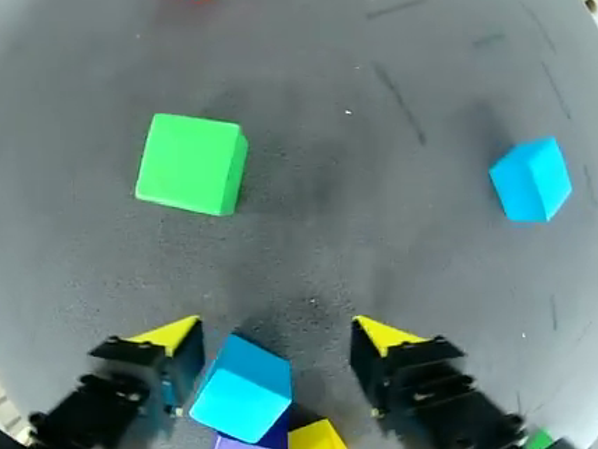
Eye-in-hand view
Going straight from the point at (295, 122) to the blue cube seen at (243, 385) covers 10.0 centimeters.
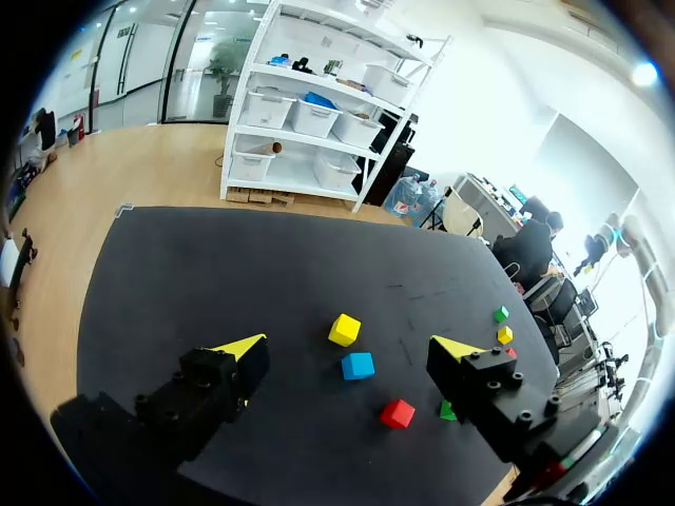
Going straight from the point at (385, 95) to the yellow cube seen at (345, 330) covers 148.5 centimeters.
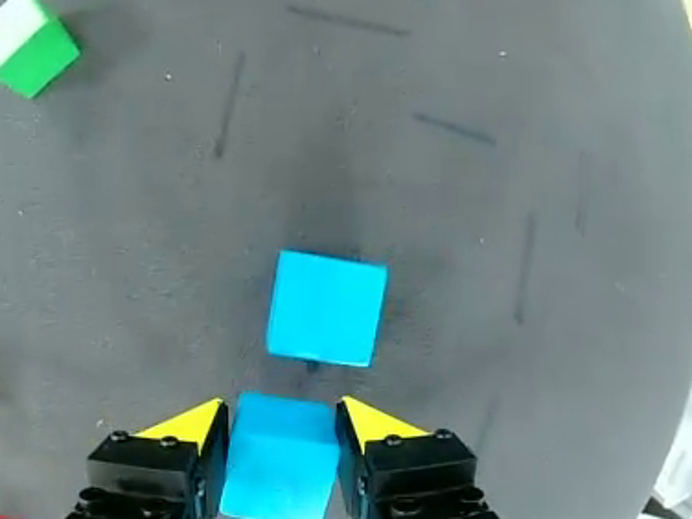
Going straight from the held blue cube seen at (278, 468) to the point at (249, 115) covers 11.5 centimeters.
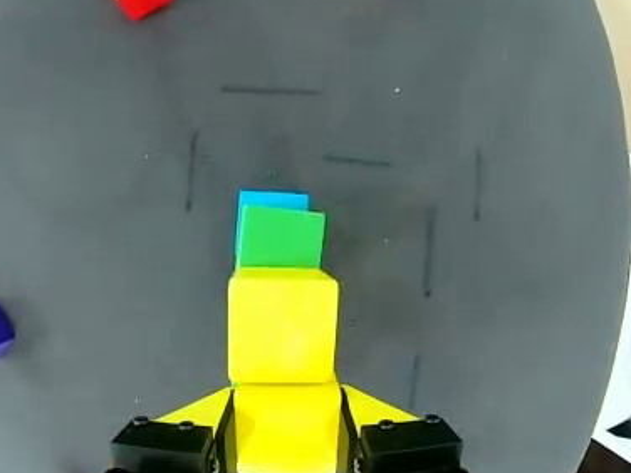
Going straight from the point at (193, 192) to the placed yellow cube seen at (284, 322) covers 11.3 centimeters.
